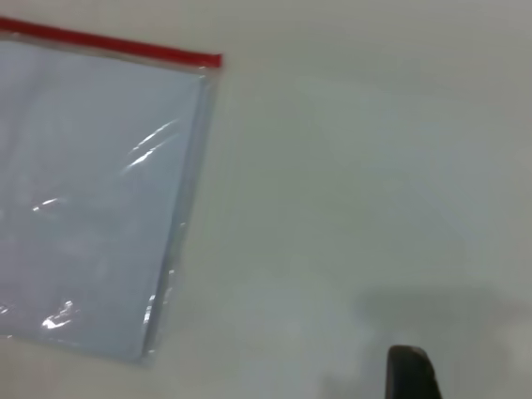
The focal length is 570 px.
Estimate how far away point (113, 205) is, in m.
0.43
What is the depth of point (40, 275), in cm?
42.8
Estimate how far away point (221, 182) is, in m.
0.43
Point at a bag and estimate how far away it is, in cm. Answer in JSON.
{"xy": [94, 197], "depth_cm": 43.6}
